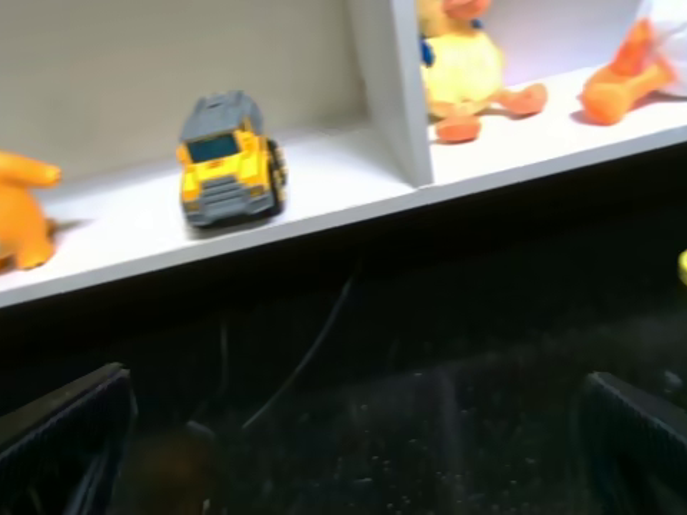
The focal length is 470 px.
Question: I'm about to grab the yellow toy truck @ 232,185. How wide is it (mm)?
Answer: 67 mm

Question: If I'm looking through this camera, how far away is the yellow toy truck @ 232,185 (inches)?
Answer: 11.1 in

